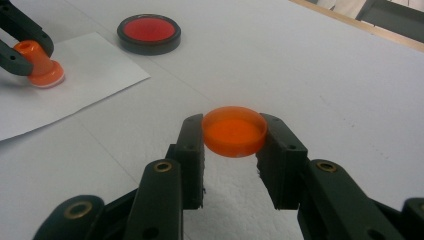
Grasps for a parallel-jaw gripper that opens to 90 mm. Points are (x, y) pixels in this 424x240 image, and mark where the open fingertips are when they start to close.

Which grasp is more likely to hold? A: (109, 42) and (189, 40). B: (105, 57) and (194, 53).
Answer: A

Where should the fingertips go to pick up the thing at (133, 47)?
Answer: [[108, 37], [189, 35]]

